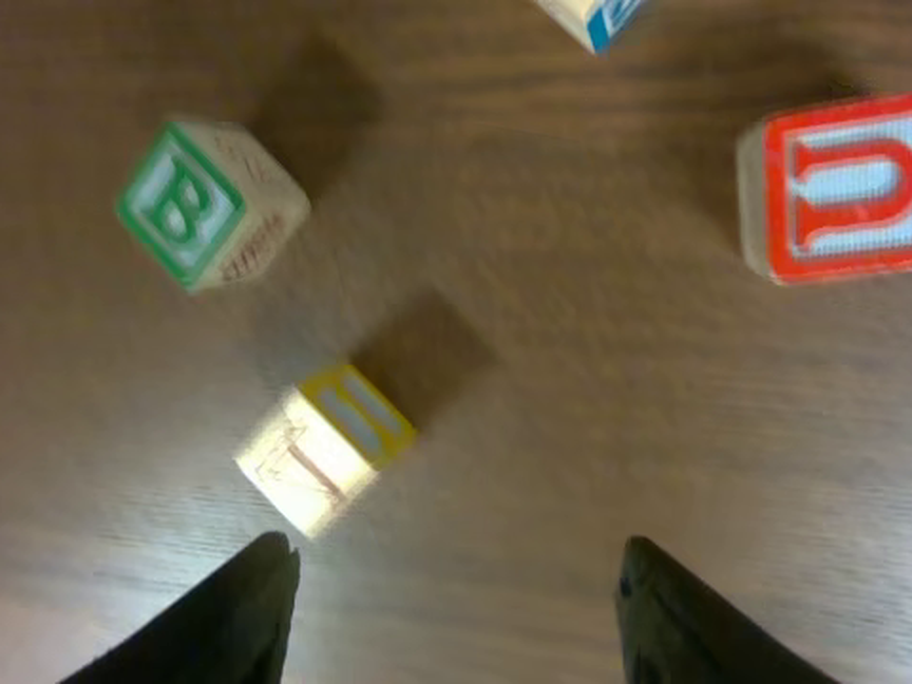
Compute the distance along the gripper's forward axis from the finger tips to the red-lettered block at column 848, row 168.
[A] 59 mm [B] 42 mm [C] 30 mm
B
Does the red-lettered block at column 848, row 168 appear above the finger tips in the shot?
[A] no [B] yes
B
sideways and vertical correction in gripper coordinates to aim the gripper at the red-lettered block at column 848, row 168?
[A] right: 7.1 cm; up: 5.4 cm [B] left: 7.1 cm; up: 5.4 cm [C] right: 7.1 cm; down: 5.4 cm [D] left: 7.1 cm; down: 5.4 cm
A
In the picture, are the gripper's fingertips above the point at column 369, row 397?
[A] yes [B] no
B
